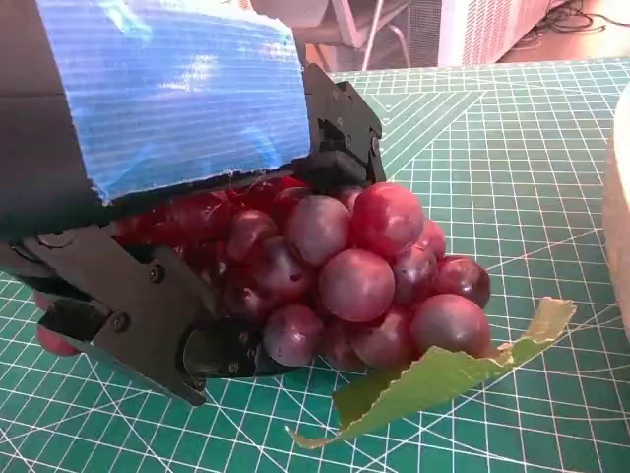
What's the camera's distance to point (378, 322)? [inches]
4 inches
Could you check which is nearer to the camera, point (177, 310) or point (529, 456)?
point (177, 310)
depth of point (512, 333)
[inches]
5 inches
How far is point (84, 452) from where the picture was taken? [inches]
5 inches
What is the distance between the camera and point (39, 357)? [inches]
6 inches
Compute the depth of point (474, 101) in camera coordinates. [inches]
10 inches
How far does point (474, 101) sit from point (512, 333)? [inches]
7 inches
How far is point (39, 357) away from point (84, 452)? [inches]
2 inches
